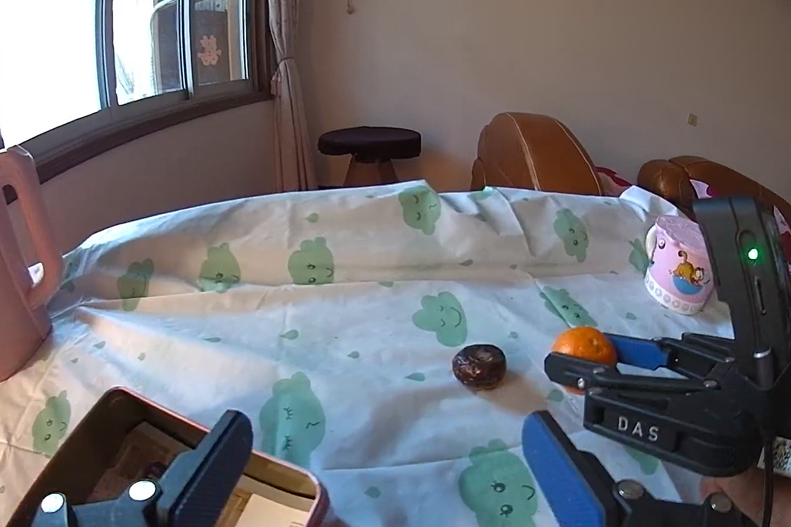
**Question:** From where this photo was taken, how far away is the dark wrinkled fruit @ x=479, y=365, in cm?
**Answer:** Roughly 22.8 centimetres.

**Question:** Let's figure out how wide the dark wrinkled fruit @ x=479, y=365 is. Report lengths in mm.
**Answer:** Roughly 36 millimetres.

